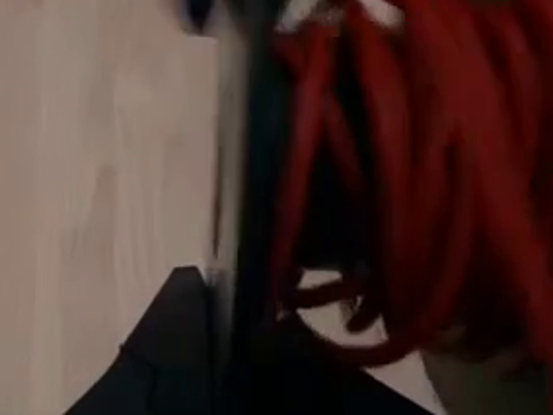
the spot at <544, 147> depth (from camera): 8.5 centimetres
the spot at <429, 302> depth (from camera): 8.6 centimetres
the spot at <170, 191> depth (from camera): 30.6 centimetres
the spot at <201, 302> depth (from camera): 9.0 centimetres
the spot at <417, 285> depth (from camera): 8.6 centimetres
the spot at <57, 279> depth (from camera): 29.7 centimetres
